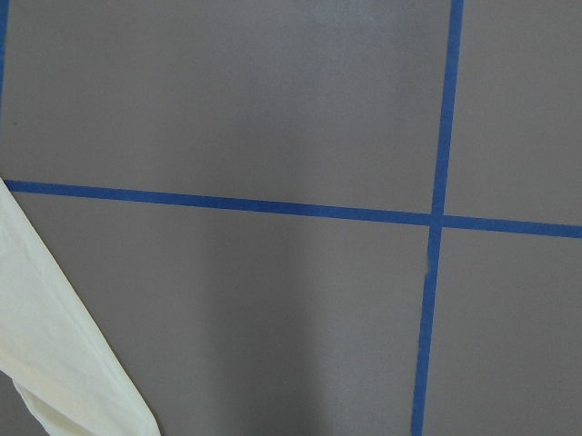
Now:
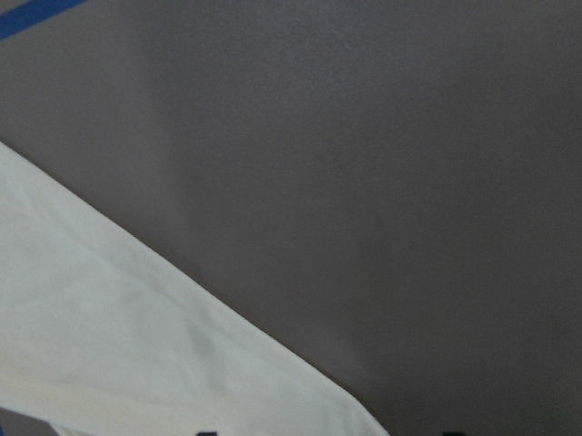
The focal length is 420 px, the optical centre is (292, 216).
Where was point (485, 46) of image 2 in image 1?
[261, 297]
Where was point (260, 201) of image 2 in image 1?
[149, 318]
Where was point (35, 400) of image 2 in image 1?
[7, 364]
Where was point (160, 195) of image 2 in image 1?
[106, 297]
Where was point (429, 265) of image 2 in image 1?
[208, 375]
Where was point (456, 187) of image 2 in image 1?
[230, 347]
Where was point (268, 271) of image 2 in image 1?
[141, 349]
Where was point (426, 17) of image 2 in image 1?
[244, 275]
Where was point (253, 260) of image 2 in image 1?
[136, 342]
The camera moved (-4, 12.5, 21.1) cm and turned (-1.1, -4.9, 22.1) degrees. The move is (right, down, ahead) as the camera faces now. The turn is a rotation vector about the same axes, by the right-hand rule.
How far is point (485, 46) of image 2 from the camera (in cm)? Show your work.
In image 1: (261, 297)
Lens distortion: small
With the camera's turn undone = (261, 297) rotated by (1.1, 4.9, -22.1) degrees = (327, 288)
Shift in y = 288 - 46 = 242 px
Pixels from centre = 288 - 216 = 72 px
Depth = (focal length * move down - pixels from centre * move ahead) / shift = (420 * 12.5 - 72 * 21.1) / 242 = (5250 - 1519.2) / 242 = 3730.8 / 242 = 15.4 cm
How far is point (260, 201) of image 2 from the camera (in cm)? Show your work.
In image 1: (149, 318)
Lens distortion: small
With the camera's turn undone = (149, 318) rotated by (1.1, 4.9, -22.1) degrees = (233, 346)
Shift in y = 346 - 201 = 145 px
Pixels from centre = 346 - 216 = 130 px
Depth = (focal length * move down - pixels from centre * move ahead) / shift = (420 * 12.5 - 130 * 21.1) / 145 = (5250 - 2743) / 145 = 2507 / 145 = 17.3 cm
